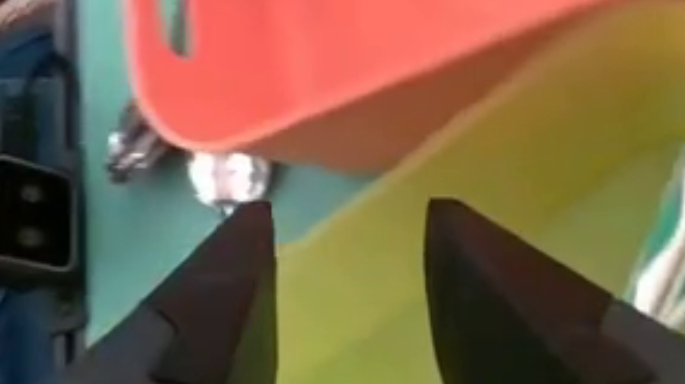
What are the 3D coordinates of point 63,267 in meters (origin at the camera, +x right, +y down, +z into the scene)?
(-0.111, 0.030, 0.306)

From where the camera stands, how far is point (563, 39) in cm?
17.5

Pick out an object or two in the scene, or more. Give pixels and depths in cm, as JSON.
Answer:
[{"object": "yellow-green tray", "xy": [585, 162], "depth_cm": 21.6}]

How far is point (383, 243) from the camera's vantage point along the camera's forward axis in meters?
0.214

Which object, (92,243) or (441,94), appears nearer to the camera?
(441,94)

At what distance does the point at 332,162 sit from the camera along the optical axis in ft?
0.750

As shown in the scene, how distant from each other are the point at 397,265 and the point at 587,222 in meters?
0.055

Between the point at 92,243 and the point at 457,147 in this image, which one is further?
the point at 92,243

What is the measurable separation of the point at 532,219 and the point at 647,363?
0.165 m

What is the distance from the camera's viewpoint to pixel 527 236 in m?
0.236

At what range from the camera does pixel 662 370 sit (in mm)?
67

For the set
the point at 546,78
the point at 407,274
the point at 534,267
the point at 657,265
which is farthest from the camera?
the point at 407,274

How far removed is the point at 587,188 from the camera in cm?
22.7

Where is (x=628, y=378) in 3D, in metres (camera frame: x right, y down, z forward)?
(0.022, 0.014, 0.065)

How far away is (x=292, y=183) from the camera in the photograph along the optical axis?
0.925ft

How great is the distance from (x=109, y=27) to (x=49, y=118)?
5.1 centimetres

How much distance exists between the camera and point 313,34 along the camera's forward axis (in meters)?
0.292
